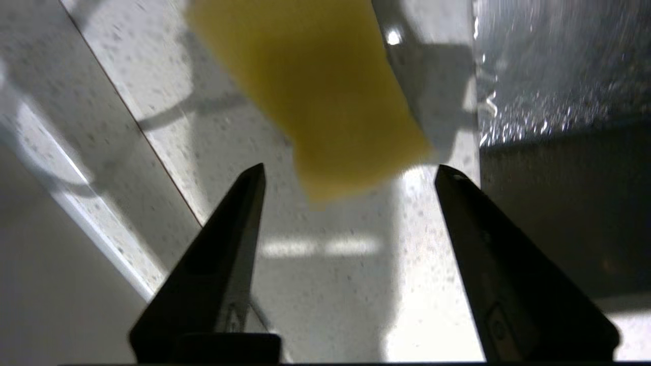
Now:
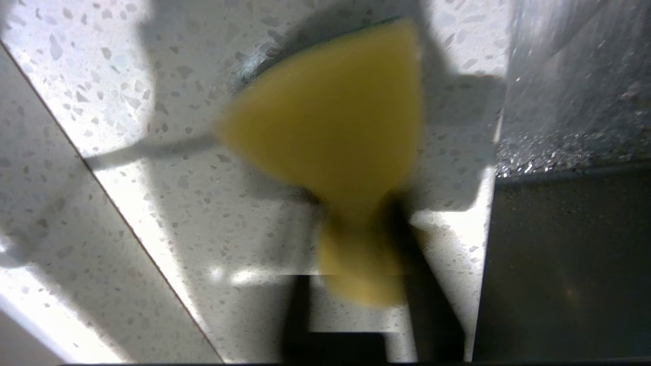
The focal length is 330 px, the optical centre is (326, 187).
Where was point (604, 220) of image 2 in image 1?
[627, 169]
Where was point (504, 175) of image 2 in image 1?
[520, 136]
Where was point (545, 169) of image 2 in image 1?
[562, 126]
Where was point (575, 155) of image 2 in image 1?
[593, 110]
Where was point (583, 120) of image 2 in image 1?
[596, 72]
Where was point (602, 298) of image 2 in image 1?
[625, 239]
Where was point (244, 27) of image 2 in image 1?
out of view
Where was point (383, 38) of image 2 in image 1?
out of view
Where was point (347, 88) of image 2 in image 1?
out of view
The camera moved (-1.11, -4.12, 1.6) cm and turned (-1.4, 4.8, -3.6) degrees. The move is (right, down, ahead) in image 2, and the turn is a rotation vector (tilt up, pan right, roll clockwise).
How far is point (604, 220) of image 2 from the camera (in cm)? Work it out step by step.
Match in image 1: (627, 169)
Lens distortion: small
Corrected for the turn = (627, 169) rotated by (1.4, -4.8, 3.6) degrees = (581, 179)
Disparity in y = 179 - 220 = -41 px
Pixels from centre = 179 - 187 = -8 px
Depth = (focal length · move down - pixels from centre · move ahead) / disparity = (330 · (-4.12) - (-8) · 1.6) / (-41) = (-1359.6 - (-12.8)) / (-41) = -1346.8 / (-41) = 32.8 cm
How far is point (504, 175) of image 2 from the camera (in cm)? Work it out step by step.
Match in image 1: (520, 136)
Lens distortion: small
Corrected for the turn = (520, 136) rotated by (1.4, -4.8, 3.6) degrees = (488, 141)
Disparity in y = 141 - 175 = -34 px
Pixels from centre = 141 - 187 = -46 px
Depth = (focal length · move down - pixels from centre · move ahead) / disparity = (330 · (-4.12) - (-46) · 1.6) / (-34) = (-1359.6 - (-73.6)) / (-34) = -1286 / (-34) = 37.8 cm
